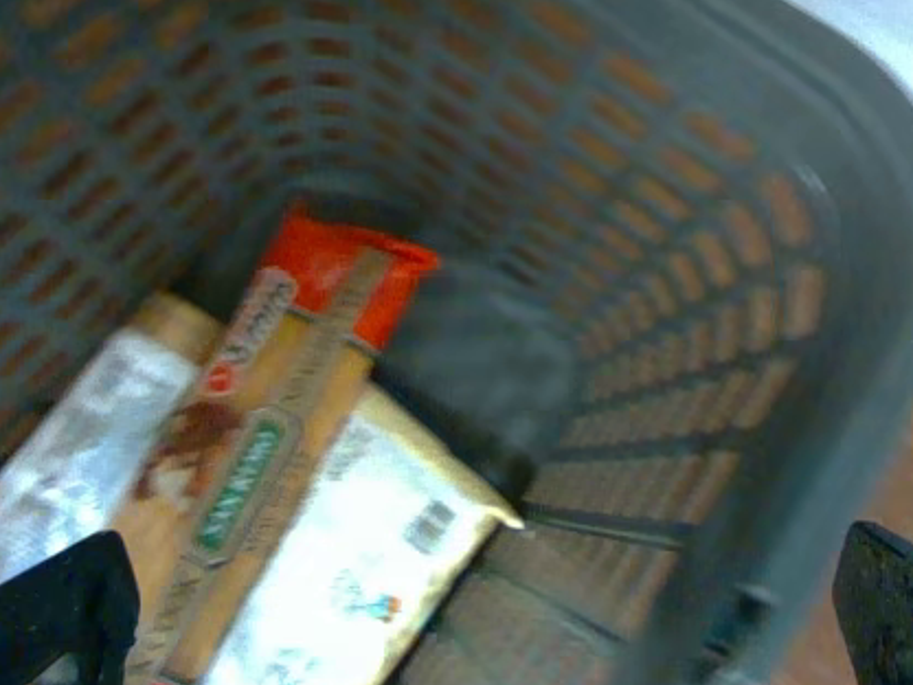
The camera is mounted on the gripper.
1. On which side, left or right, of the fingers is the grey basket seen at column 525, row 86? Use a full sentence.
In this image, the grey basket seen at column 525, row 86 sits on the gripper's right.
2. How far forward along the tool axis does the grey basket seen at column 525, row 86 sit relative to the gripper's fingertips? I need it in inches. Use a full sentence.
The fingertips would come level with the grey basket seen at column 525, row 86 after a forward move of 10.2 in.
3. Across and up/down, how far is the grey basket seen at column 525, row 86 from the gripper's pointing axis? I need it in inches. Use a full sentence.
The gripper should go 0.6 in to the right and 1.0 in up.
